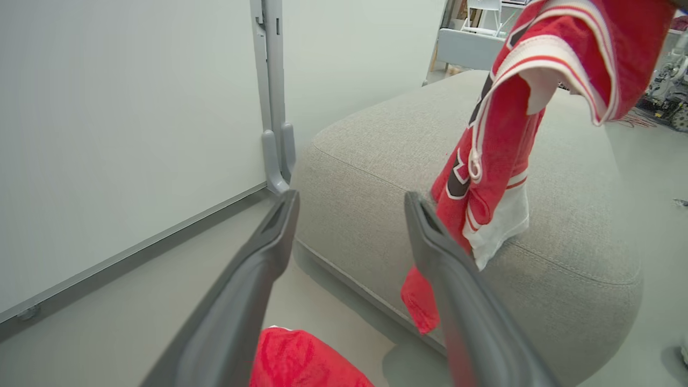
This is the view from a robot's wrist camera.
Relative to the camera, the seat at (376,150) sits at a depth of 45.3 centimetres.
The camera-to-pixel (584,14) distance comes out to 14.5 centimetres.
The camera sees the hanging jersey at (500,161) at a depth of 19.1 centimetres.
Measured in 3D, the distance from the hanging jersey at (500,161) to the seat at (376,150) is 27.6 centimetres.
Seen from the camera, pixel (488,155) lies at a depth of 19.0 centimetres.
